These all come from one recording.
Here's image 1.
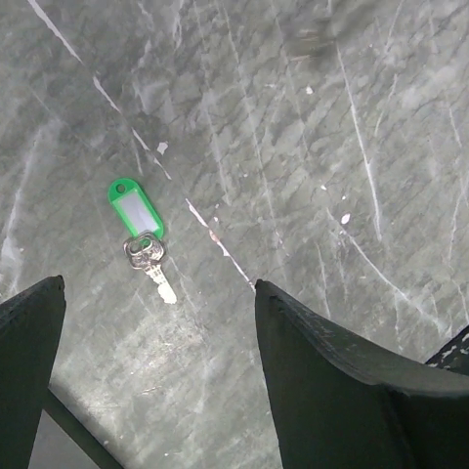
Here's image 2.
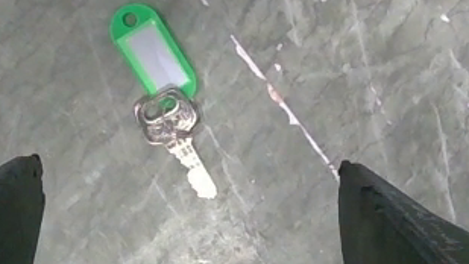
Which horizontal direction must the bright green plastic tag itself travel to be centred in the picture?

Right

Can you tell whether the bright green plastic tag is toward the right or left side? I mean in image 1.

Left

